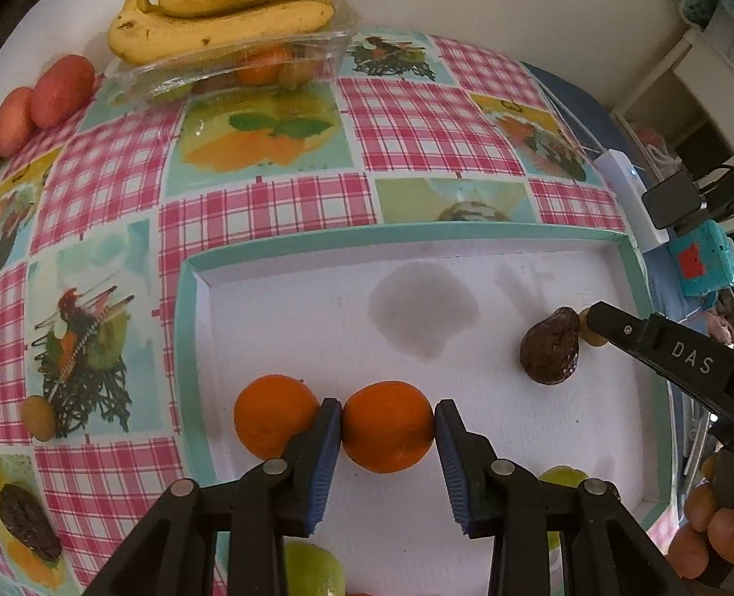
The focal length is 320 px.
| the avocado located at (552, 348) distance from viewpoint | 137 millimeters |
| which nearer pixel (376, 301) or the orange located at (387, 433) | the orange located at (387, 433) |
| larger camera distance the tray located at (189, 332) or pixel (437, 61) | pixel (437, 61) |
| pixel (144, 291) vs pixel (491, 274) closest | pixel (144, 291) |
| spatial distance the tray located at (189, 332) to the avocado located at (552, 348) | 168 millimeters |
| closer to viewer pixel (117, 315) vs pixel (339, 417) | pixel (339, 417) |
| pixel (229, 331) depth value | 138 millimeters |
